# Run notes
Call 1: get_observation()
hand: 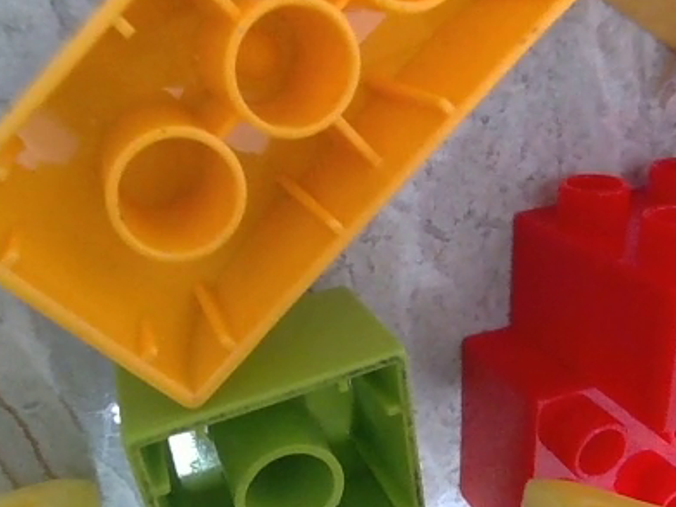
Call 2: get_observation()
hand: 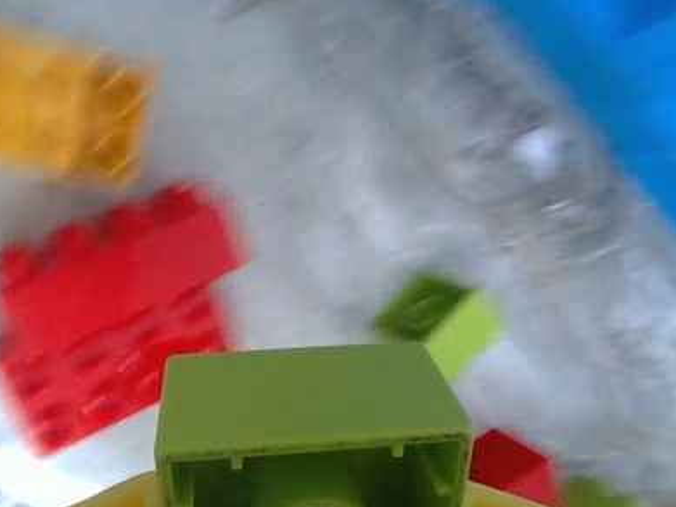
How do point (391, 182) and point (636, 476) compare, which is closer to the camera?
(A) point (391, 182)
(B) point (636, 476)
(A)
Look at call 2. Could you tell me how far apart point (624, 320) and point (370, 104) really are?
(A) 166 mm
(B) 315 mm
(A)
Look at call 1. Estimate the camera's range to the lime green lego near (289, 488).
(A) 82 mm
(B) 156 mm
(A)
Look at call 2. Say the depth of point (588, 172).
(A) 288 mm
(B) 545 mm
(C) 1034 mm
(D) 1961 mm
(A)
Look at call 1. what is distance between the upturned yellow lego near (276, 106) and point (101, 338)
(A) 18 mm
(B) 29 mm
(B)
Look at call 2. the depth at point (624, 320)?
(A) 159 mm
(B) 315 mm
(B)
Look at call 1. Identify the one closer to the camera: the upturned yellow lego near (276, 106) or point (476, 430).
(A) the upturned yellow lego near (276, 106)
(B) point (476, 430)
(A)
